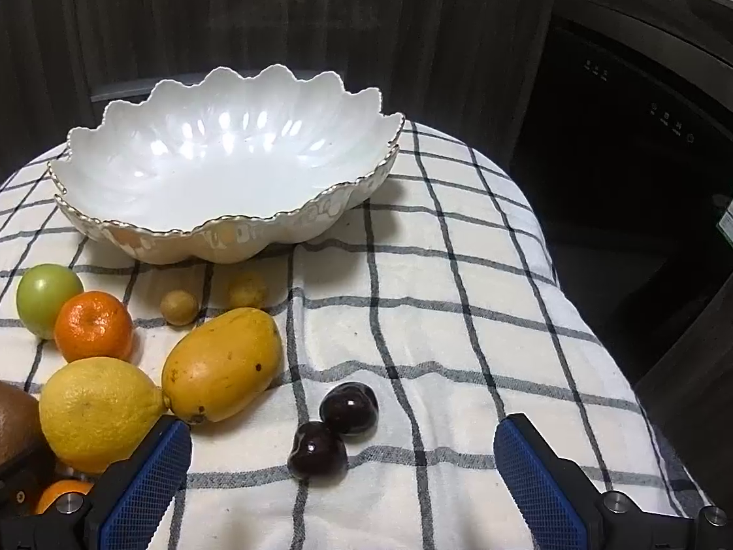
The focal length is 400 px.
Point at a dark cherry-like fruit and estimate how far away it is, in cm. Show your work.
Position in the image: (348, 407)
Edges: (320, 407), (377, 409)
Apparent size = √((377 − 320)² + (409 − 407)²) = 57 px
True size ≈ 2.7 cm
Depth = focal length × true size ÷ apparent size = 400 × 2.7 ÷ 57 = 18.9 cm
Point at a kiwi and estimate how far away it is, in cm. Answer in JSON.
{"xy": [7, 409], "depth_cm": 13.5}
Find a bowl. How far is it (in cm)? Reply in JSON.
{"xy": [221, 167], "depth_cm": 35.6}
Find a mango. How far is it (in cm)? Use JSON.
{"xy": [225, 362], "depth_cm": 18.3}
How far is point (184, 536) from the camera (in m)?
0.15
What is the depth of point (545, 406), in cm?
21.1
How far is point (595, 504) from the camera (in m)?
0.06
